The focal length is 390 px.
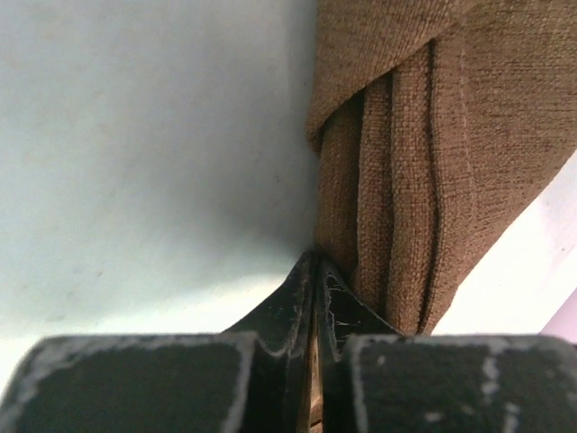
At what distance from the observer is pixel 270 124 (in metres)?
0.109

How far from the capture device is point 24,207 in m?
0.086

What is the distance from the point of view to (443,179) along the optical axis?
10.5 centimetres

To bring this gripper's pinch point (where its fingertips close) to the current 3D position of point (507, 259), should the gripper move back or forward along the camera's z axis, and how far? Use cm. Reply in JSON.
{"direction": "forward", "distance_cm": 16.9}

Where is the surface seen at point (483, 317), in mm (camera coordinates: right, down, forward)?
(200, 103, 379)

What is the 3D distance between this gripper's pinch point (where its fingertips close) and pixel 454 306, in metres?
0.204

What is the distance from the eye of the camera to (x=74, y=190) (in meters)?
0.090

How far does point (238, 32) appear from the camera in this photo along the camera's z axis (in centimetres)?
9.1

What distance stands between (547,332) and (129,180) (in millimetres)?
889

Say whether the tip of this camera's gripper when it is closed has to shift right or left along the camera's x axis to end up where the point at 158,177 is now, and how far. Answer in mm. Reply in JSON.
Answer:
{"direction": "left", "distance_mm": 43}

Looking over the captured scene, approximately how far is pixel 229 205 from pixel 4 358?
6.8cm

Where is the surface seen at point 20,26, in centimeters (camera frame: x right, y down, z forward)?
(-4.6, -3.3, 7.0)

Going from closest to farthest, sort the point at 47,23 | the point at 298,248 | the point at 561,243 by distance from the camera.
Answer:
the point at 47,23
the point at 298,248
the point at 561,243

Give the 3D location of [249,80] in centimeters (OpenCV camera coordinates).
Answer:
(-1.0, -3.4, 9.9)

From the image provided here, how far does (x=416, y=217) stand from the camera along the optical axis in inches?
4.19

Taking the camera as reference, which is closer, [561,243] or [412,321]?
[412,321]

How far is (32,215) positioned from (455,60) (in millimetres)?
111

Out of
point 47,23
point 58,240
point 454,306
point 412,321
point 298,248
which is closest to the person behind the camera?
point 47,23

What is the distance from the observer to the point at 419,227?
0.351ft

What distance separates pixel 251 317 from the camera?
87 millimetres

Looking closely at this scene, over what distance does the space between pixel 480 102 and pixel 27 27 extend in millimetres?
118

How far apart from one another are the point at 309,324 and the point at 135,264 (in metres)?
0.052

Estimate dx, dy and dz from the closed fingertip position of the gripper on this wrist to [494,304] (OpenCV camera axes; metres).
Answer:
(0.200, 0.071, 0.229)

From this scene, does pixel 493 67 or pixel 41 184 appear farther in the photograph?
pixel 493 67

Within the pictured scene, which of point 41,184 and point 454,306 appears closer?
point 41,184

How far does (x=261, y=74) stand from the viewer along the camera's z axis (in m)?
0.100

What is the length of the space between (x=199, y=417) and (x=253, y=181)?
90 millimetres
